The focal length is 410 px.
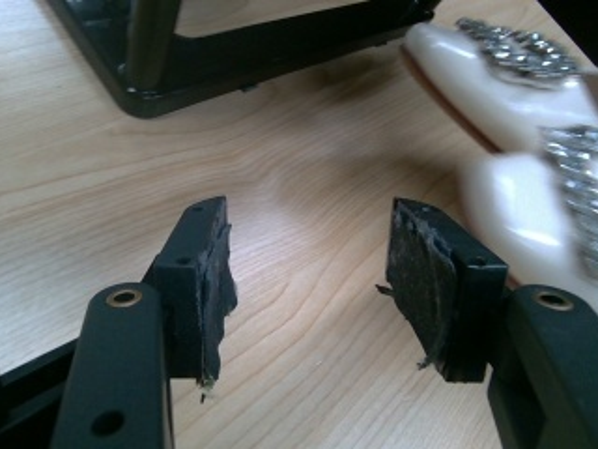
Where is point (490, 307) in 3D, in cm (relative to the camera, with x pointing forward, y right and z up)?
(7.7, 3.5, -1.5)

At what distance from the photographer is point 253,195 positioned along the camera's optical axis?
19.0 cm

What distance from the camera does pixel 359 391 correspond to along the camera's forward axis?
0.567ft

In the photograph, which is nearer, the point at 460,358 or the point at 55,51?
the point at 460,358

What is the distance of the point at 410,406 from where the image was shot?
18.1 centimetres

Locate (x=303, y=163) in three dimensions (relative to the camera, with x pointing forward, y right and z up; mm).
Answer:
(213, 2, 32)

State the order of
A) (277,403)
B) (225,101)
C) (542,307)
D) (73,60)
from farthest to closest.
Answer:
(225,101) > (73,60) > (277,403) > (542,307)

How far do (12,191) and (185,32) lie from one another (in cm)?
12.4

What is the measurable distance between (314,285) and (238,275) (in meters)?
0.036

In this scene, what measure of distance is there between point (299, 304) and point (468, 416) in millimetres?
96

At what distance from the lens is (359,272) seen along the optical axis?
19.9 centimetres

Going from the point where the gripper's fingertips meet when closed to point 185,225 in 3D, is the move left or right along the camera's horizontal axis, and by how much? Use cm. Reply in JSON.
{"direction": "left", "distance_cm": 2.6}

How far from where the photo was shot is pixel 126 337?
6.0 centimetres

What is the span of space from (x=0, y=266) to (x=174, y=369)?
0.095 m

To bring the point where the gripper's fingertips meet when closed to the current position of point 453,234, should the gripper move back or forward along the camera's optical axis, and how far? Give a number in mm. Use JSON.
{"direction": "back", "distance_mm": 27}

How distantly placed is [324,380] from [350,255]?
0.201 ft

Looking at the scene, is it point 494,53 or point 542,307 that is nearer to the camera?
point 542,307

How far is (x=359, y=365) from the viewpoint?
178 mm

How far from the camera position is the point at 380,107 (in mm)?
263

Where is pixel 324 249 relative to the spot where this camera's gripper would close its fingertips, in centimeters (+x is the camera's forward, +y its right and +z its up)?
(8.3, 1.0, -1.0)

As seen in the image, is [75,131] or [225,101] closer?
[75,131]

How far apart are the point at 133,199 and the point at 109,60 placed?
63 mm

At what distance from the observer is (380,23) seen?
285 mm

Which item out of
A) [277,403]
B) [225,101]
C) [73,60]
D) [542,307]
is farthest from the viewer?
[225,101]

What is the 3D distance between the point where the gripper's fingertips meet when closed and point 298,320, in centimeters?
7.3

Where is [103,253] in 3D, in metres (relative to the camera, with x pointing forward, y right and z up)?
(0.147, -0.074, -0.011)

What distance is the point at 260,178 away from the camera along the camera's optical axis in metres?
0.196
